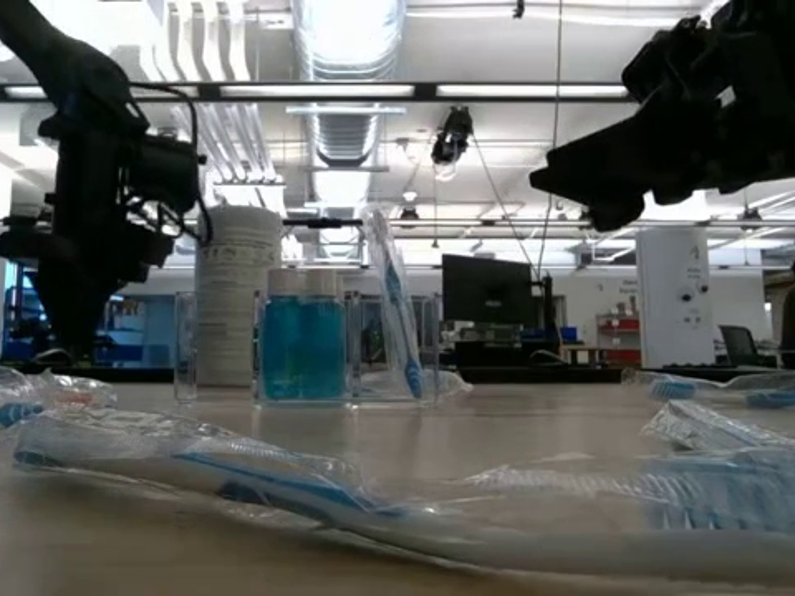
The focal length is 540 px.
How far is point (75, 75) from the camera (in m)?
0.502
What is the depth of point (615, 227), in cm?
44.4
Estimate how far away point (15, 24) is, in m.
0.488
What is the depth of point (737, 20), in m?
0.342
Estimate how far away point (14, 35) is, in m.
0.490
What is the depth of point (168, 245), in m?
0.528
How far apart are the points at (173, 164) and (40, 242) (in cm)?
16.4
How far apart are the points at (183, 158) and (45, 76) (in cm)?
14.2
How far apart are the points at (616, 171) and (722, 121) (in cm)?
6.0
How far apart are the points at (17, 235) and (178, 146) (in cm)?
19.9
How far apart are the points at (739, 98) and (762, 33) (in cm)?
13.7
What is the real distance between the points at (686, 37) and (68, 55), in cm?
49.9
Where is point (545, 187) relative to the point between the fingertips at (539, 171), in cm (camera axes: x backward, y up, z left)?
-1.5, -0.8, -1.1
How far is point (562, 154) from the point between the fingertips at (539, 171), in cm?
2.4
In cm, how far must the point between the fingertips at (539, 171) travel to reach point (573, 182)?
3.7
